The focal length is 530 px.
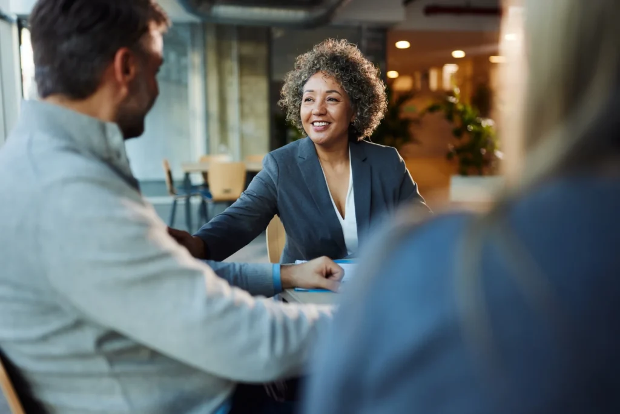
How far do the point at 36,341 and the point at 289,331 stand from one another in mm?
416

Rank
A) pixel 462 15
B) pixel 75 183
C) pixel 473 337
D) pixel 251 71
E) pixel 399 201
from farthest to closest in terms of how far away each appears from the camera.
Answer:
pixel 462 15
pixel 251 71
pixel 399 201
pixel 75 183
pixel 473 337

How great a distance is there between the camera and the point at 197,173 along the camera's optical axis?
8.02 m

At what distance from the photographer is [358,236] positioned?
2.04 meters

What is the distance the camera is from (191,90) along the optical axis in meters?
8.05

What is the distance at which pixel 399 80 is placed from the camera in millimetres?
12039

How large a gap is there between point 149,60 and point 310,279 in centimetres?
73

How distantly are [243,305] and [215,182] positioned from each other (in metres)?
5.22

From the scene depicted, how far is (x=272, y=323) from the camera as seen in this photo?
0.84 meters

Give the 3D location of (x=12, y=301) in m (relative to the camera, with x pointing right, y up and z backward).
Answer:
(-0.48, -0.15, -0.86)

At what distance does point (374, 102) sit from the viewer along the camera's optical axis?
7.79 ft

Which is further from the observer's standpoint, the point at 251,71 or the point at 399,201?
the point at 251,71

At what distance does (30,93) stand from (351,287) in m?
0.80

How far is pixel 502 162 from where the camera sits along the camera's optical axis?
0.50m

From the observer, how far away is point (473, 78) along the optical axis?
12633 mm

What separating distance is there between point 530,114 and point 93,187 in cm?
61

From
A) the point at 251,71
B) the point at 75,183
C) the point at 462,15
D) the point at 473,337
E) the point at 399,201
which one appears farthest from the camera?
the point at 462,15

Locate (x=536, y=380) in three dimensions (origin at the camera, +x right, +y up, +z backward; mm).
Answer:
(173, -132, -403)

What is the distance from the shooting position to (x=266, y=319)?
0.84 meters

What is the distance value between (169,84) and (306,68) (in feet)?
20.1

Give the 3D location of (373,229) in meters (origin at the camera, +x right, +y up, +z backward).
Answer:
(0.25, -0.09, -2.05)

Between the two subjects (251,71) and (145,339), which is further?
(251,71)

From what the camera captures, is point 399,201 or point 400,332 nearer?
point 400,332
